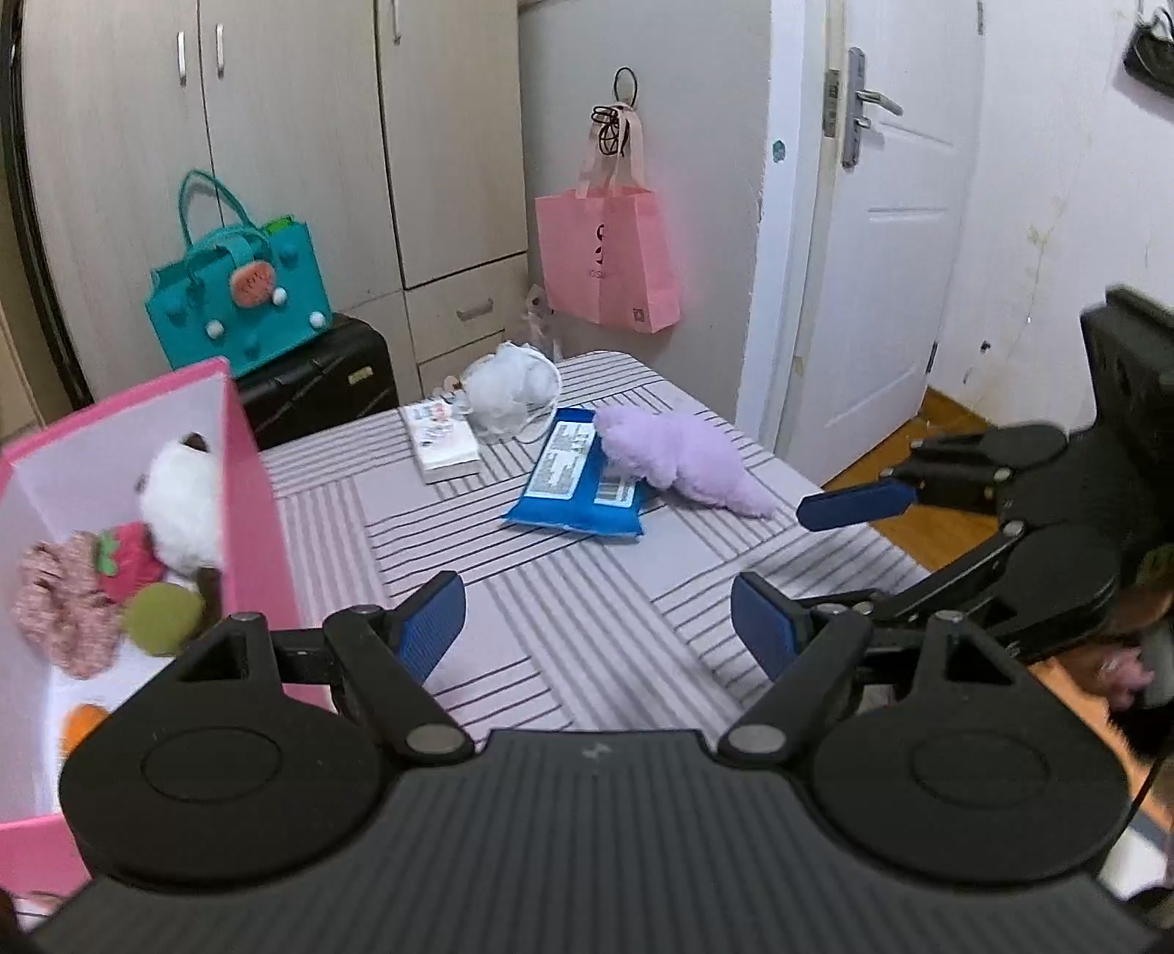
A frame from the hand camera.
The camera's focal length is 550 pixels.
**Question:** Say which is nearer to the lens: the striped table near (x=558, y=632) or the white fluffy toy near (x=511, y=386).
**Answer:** The striped table

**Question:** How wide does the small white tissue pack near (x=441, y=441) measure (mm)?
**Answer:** About 44 mm

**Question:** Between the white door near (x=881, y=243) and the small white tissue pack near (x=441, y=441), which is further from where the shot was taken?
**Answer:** The white door

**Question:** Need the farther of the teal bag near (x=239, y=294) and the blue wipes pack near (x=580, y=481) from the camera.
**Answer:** The teal bag

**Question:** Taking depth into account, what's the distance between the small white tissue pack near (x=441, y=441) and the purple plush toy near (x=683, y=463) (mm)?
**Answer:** About 168 mm

